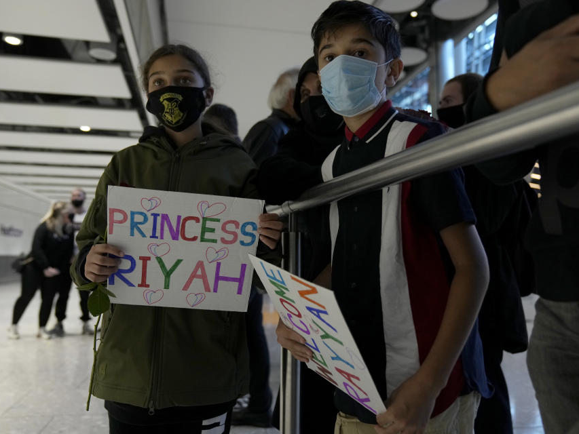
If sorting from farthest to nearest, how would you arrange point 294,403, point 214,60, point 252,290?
point 214,60
point 252,290
point 294,403

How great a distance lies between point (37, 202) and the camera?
21478 millimetres

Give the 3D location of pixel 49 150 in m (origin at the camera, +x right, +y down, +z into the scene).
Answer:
(-6.08, -1.67, 12.43)

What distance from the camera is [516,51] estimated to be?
61 centimetres

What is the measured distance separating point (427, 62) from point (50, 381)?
5.09 m

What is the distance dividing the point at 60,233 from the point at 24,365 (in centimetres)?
219

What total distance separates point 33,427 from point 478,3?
15.2 feet

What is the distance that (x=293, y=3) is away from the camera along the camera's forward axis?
5395 mm

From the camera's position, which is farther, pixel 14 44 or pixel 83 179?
pixel 83 179

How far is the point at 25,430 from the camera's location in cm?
268

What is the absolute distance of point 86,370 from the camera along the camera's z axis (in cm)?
398

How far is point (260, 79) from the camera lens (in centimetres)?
764

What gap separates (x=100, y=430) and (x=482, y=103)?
2752 mm

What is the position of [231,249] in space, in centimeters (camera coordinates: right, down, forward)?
(-13, 8, 113)

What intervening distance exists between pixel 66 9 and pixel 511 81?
5747 millimetres

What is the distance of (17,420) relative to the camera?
2842 millimetres

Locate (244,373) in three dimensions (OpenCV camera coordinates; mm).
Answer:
(-115, 402, 1264)

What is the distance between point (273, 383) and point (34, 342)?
3.09 m

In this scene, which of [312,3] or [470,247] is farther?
[312,3]

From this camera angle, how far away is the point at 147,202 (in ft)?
3.61

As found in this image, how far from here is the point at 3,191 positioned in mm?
16871

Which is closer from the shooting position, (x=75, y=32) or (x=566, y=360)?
(x=566, y=360)

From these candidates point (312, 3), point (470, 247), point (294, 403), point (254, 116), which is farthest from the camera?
point (254, 116)
